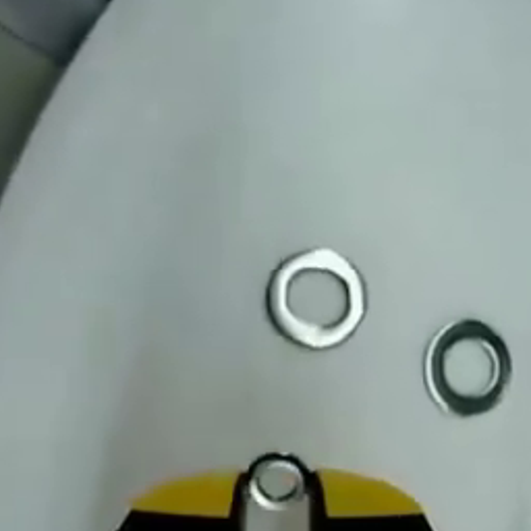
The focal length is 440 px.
width (the small washer at column 316, row 337)	3.4 cm
